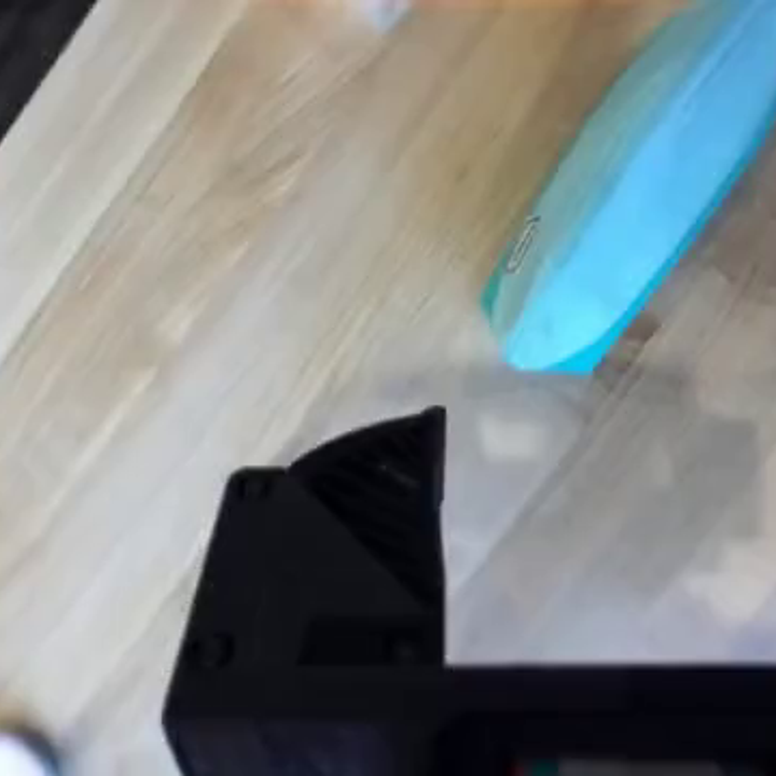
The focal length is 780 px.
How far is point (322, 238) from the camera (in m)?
0.479
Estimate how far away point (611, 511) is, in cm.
45.1
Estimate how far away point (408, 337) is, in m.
0.470
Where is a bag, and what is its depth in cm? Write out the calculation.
Pixel: (649, 184)
Endpoints: (579, 132), (704, 223)
Apparent size = √((704 - 579)² + (223 - 132)²) = 155 px
Actual size ≈ 8.1 cm
Distance = focal length × actual size / apparent size = 780 × 8.1 / 155 = 40.8 cm
